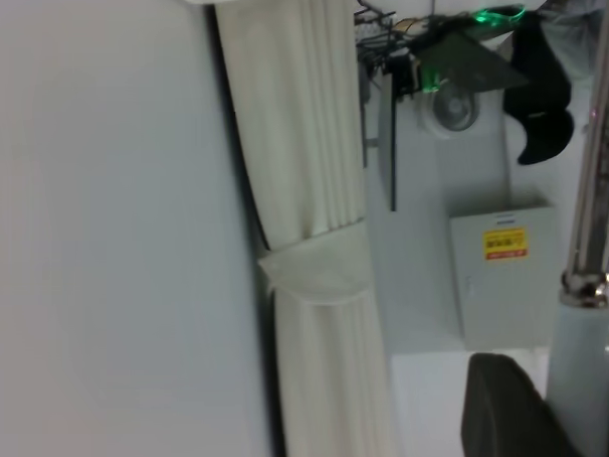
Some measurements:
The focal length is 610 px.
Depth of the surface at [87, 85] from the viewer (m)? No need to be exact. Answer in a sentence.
The distance between the lens and the surface at [87, 85] is 0.53 meters.
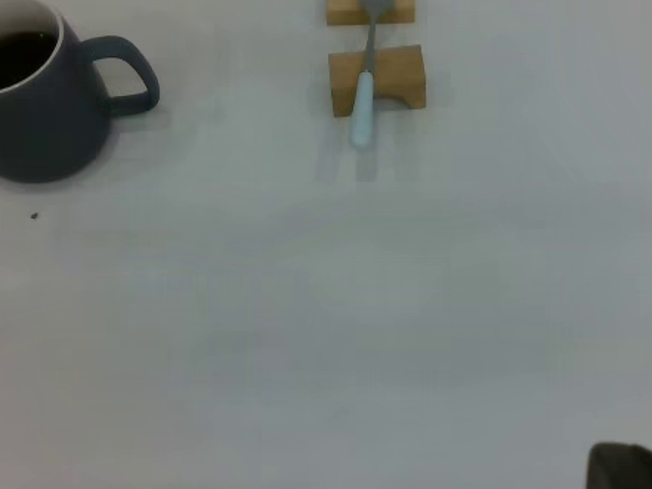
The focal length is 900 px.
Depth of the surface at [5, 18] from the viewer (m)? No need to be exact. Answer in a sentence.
The distance between the lens and the surface at [5, 18] is 0.55 meters.
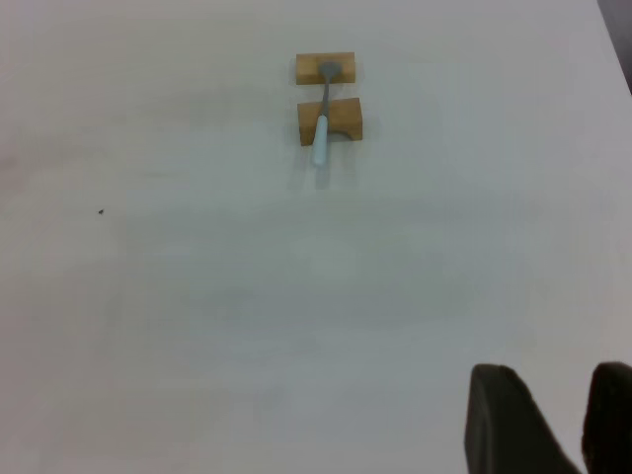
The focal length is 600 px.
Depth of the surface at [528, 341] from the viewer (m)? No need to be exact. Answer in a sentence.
The distance between the lens and the surface at [528, 341] is 0.48 meters.
